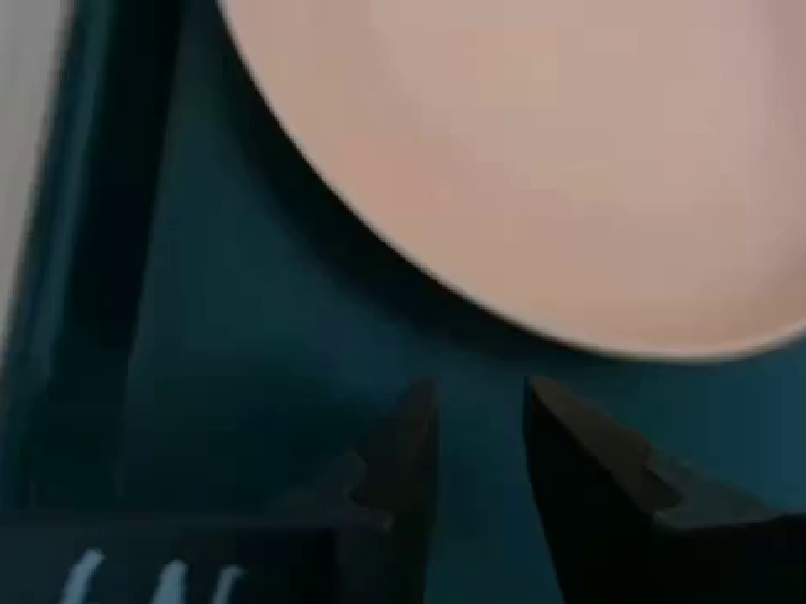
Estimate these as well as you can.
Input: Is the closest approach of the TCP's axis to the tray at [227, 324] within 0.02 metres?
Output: no
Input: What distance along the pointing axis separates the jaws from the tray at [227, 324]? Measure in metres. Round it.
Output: 0.03 metres
